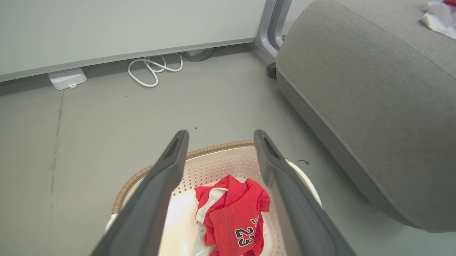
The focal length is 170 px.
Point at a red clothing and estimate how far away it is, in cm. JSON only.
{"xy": [233, 200], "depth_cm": 30.9}
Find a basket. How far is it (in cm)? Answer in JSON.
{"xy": [217, 161], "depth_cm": 33.5}
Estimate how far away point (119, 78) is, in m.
0.588
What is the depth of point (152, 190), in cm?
6.7
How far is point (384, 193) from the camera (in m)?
0.337
